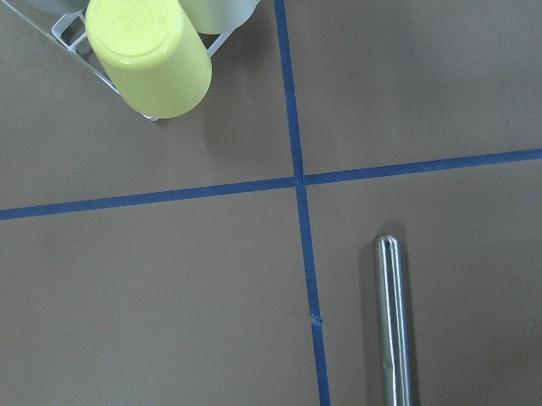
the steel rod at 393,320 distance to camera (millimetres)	363
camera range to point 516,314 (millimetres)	374
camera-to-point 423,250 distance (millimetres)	377
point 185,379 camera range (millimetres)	382
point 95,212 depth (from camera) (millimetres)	385
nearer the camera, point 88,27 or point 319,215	point 88,27
